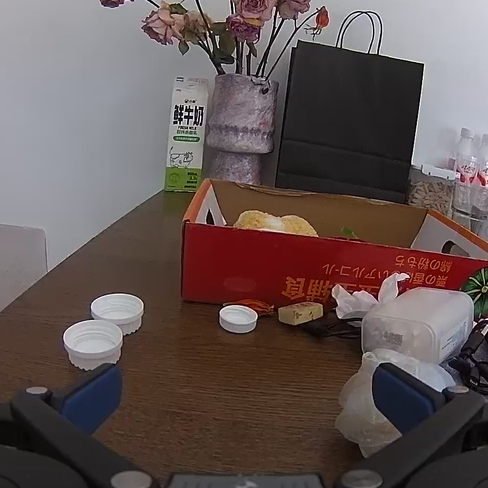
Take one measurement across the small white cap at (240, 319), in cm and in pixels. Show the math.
Real size ≈ 3.0 cm
Edges: (219, 319), (257, 319)
Size in the image = 257 - 219 = 38 px
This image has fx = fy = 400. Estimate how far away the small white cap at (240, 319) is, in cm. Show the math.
Distance = focal length · real size / size in the image = 400 · 3.0 / 38 = 31.6 cm
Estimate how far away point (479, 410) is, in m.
0.08
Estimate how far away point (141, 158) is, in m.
0.85
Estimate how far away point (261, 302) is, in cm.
33.3
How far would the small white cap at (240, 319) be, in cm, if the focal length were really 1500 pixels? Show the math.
Distance = focal length · real size / size in the image = 1500 · 3.0 / 38 = 118.4 cm
